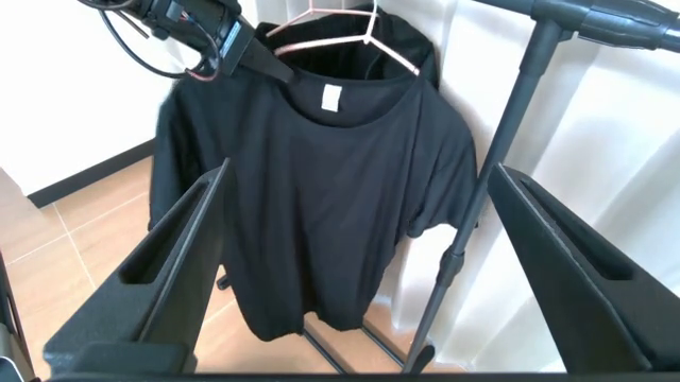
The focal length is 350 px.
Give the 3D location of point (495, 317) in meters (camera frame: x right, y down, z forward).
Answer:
(0.444, 0.353, 0.944)

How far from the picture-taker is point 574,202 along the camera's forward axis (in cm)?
56.6

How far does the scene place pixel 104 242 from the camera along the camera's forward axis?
149.4cm

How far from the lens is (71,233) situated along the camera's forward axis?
1522mm

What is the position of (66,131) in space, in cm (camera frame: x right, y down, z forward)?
(-129.1, -29.0, 161.0)

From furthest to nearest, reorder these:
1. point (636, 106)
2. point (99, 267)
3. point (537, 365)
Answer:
1. point (99, 267)
2. point (537, 365)
3. point (636, 106)

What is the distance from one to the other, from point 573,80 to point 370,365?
40.68 inches

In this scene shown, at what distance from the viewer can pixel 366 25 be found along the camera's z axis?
0.553 m

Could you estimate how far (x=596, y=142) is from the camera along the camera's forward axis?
48.6 centimetres

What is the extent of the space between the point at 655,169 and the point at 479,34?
0.983 feet

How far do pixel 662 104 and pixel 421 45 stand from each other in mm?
322

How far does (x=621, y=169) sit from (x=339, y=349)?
0.998 meters

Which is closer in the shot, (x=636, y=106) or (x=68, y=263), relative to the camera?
(x=636, y=106)

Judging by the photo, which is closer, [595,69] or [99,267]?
[595,69]

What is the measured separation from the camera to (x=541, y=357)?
797 mm

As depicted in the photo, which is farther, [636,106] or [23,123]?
[23,123]

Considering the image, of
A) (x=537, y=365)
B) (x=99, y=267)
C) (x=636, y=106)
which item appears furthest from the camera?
(x=99, y=267)

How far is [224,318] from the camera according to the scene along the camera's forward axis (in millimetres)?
1253

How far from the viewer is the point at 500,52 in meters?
0.484

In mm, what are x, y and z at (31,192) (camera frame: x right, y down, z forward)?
(-1472, 5, 1624)

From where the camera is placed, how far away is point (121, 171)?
1.816 metres

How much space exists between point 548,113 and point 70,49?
1.826 meters

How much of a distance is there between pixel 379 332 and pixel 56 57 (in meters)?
1.752
